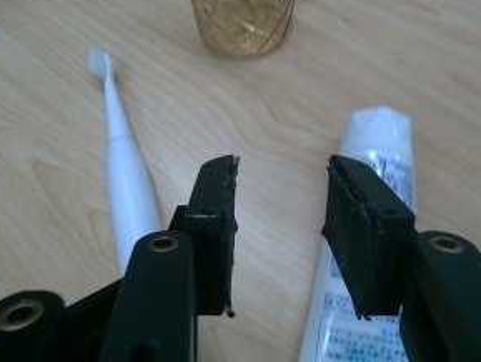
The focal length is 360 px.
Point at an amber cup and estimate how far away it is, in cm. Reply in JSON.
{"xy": [245, 4], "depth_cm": 22.8}
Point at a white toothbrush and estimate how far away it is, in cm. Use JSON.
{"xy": [125, 187], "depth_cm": 20.3}
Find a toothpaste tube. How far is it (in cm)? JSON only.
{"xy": [347, 332], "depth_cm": 15.6}
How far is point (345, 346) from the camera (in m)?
0.15
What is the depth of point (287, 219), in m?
0.20
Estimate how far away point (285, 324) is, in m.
0.18
